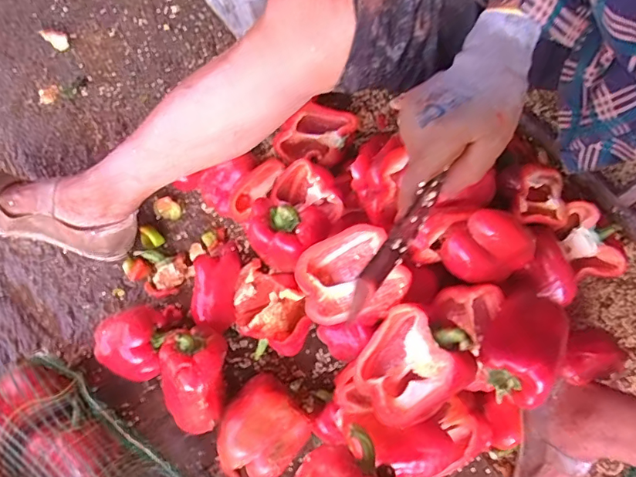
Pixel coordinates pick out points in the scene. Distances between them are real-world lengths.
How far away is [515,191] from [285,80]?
11.59 inches

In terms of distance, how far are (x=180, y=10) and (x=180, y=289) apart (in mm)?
429

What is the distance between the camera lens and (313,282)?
0.536m

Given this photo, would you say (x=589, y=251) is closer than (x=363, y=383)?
No

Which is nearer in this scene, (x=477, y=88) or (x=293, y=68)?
(x=477, y=88)

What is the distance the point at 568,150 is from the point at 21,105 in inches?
29.17

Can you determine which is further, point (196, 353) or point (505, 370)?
point (196, 353)

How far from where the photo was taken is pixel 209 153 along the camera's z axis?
1.833ft

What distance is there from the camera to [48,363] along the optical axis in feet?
1.968

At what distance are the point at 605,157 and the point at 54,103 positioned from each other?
0.724 meters

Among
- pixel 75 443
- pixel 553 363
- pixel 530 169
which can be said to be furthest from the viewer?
pixel 530 169

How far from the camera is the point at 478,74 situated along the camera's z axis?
37.6 centimetres

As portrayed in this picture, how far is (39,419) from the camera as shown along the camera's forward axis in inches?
21.58

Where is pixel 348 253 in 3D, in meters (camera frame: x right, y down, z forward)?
(0.034, 0.017, 0.546)

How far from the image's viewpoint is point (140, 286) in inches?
26.81

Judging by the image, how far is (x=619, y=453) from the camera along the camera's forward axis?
507mm

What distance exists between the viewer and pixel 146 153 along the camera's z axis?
22.57 inches

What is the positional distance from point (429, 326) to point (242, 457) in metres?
0.262

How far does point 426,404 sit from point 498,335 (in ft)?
0.338

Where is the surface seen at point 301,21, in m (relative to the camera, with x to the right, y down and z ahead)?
(-0.015, -0.191, 0.437)

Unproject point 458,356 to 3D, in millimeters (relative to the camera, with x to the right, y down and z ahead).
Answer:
(129, 108, 453)

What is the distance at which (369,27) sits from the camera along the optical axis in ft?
1.381

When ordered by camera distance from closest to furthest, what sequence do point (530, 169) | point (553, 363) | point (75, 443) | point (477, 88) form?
point (477, 88)
point (553, 363)
point (75, 443)
point (530, 169)
